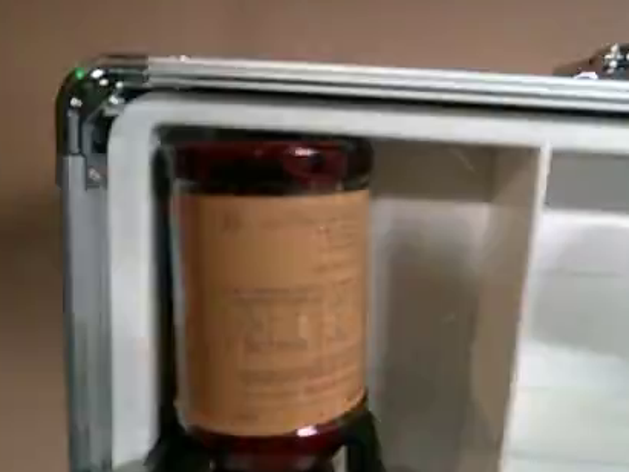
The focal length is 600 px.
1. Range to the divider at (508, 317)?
It's roughly 127 mm from the lens.
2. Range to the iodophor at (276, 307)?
It's roughly 113 mm from the lens.
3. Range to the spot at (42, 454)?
It's roughly 260 mm from the lens.
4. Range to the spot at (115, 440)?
It's roughly 128 mm from the lens.
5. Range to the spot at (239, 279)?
It's roughly 112 mm from the lens.
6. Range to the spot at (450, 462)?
It's roughly 161 mm from the lens.
